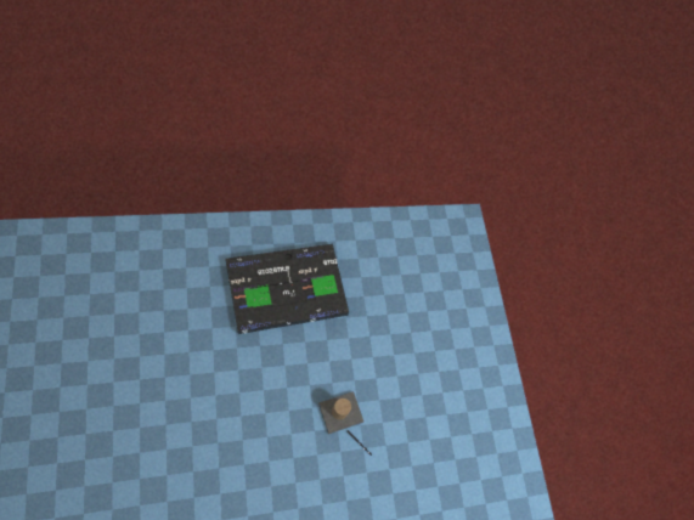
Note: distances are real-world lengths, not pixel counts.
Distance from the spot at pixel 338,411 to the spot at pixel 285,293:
0.266 meters
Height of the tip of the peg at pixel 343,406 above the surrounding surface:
0.050 meters
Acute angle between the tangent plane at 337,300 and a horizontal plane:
0°
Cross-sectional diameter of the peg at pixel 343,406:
0.030 meters
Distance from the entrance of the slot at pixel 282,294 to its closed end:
0.005 meters
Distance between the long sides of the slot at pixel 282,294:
0.048 meters
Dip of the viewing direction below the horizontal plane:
64°
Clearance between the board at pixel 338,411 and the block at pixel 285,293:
0.156 meters
